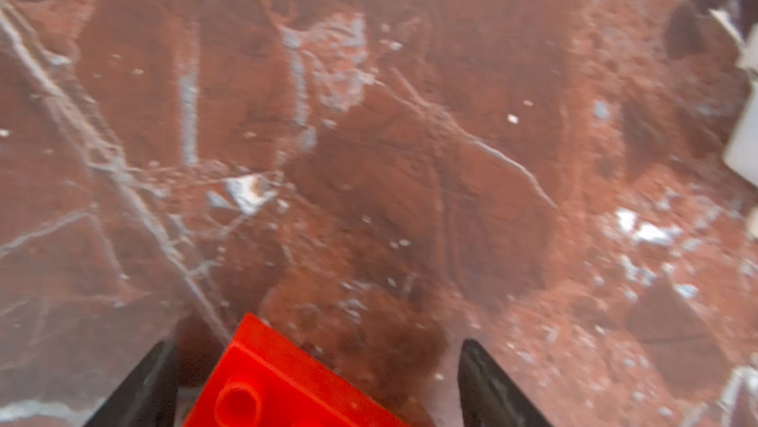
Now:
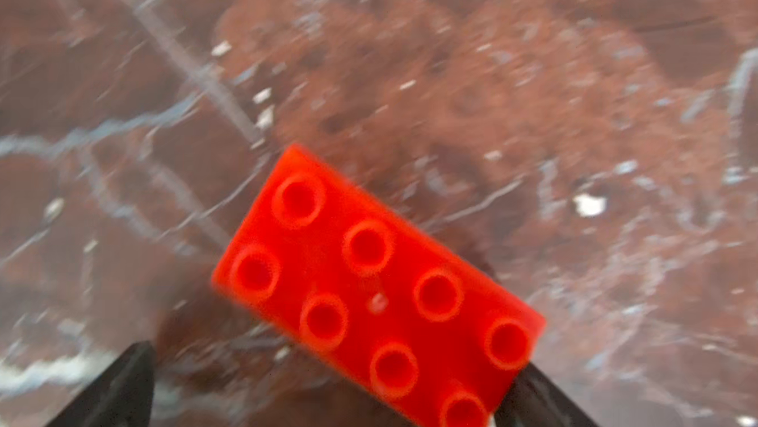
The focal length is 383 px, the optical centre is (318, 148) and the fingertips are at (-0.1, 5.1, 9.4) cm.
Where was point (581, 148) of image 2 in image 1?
out of view
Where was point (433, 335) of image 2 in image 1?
out of view
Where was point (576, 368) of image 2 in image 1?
out of view
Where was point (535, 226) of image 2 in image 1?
out of view
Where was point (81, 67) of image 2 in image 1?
[120, 332]
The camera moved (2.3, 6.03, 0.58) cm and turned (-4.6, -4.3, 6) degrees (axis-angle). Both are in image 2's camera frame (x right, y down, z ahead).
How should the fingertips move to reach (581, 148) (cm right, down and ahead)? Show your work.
Match in image 1: out of view, so can't triangulate
Estimated depth ≈ 9.8 cm
Right of the camera = (x − centre x) × depth ÷ focal length = (581 − 318) × 9.8 ÷ 383 = 6.7 cm
Down from the camera = (y − centre y) × depth ÷ focal length = (148 − 148) × 9.8 ÷ 383 = 0.0 cm
Offset = (right, down, depth) − fingertips = (6.7, 0.0, 9.8) − (-0.1, 5.1, 9.4) = (6.8, -5.1, 0.4) cm
Between the fingers? no
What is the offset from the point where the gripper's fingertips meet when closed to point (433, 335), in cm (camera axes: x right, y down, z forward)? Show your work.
Match in image 1: out of view, so can't triangulate
Estimated depth ≈ 7.7 cm
Right of the camera ≈ 2.3 cm
Down from the camera ≈ 3.5 cm
Offset = (right, down, depth) − fingertips = (2.3, 3.5, 7.7) − (-0.1, 5.1, 9.4) = (2.4, -1.6, -1.7) cm
Between the fingers? no
